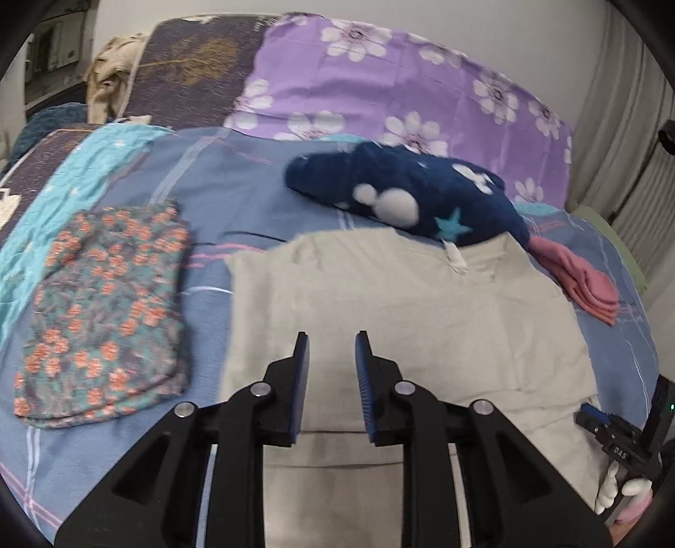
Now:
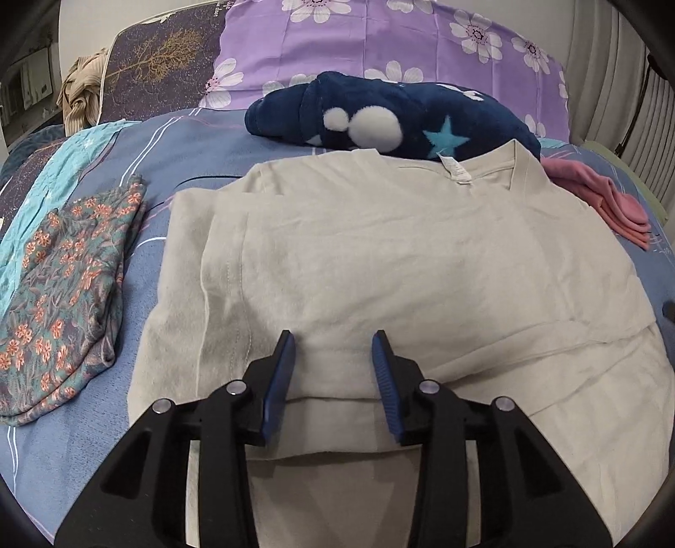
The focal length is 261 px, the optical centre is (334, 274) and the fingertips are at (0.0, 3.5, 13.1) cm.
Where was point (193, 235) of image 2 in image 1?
[258, 300]
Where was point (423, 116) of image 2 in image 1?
[438, 205]
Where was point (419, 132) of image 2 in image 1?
[431, 217]
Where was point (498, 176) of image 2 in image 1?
[487, 266]
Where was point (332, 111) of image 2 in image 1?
[364, 186]
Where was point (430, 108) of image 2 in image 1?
[445, 199]
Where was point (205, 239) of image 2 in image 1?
[267, 304]
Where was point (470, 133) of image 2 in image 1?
[473, 224]
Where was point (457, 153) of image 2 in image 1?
[459, 239]
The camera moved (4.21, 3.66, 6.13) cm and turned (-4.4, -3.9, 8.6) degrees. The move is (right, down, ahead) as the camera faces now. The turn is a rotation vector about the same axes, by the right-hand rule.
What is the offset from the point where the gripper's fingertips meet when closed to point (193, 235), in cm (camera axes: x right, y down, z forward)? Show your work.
Match in image 1: (258, 300)
Lens distortion: too large to triangulate
Depth ~ 14.1 cm
Right of the camera ~ -8.6 cm
Down from the camera ~ -2.4 cm
From the fingertips = (right, down, depth) - fingertips = (-8.6, -2.4, 14.1) - (0.0, 3.5, 13.1) = (-8.6, -5.9, 1.0) cm
Is that point where the fingertips would close? no
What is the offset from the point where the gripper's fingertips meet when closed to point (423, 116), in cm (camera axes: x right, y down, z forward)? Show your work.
Match in image 1: (438, 205)
Lens distortion: too large to triangulate
Depth ~ 23.0 cm
Right of the camera ~ 9.6 cm
Down from the camera ~ -16.9 cm
From the fingertips = (right, down, depth) - fingertips = (9.6, -16.9, 23.0) - (0.0, 3.5, 13.1) = (9.6, -20.4, 9.9) cm
Is that point where the fingertips would close? no
